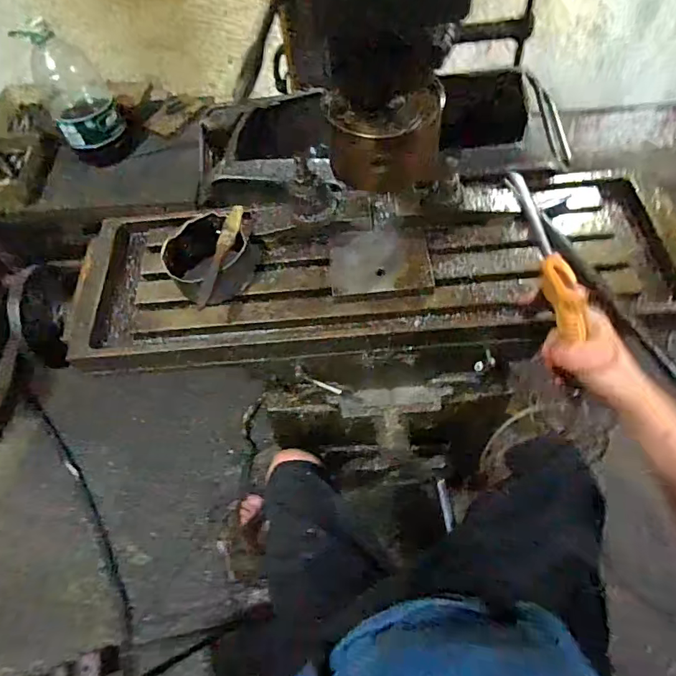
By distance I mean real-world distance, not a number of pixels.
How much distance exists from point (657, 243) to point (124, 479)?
1393 mm

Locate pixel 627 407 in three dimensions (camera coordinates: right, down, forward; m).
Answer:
(0.258, 0.062, 0.416)

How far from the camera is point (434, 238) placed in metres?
0.633

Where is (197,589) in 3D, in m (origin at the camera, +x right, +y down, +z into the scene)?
(-0.371, 0.661, 1.228)

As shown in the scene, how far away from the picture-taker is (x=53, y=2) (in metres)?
1.438

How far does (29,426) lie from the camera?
5.016 ft

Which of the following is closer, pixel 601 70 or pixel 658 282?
pixel 658 282

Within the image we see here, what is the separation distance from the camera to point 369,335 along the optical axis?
580 mm

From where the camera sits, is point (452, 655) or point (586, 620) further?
point (586, 620)

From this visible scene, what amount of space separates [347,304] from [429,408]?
22.5 centimetres

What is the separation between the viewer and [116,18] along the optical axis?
4.926ft

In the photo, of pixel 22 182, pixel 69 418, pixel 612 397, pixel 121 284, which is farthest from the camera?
pixel 69 418

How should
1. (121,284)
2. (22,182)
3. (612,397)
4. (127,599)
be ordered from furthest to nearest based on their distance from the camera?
(22,182)
(127,599)
(121,284)
(612,397)

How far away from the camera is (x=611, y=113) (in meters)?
1.744

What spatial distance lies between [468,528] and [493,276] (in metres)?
0.366

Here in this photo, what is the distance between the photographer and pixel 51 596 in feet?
4.556

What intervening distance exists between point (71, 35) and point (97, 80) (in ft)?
0.942

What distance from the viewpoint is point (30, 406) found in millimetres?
1544

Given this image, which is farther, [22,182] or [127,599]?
[22,182]

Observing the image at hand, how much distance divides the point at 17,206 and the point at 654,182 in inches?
91.38

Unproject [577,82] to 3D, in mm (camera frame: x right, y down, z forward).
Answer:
(841, -898, 1641)

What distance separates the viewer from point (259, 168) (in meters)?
0.710

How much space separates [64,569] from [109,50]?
1.679 m
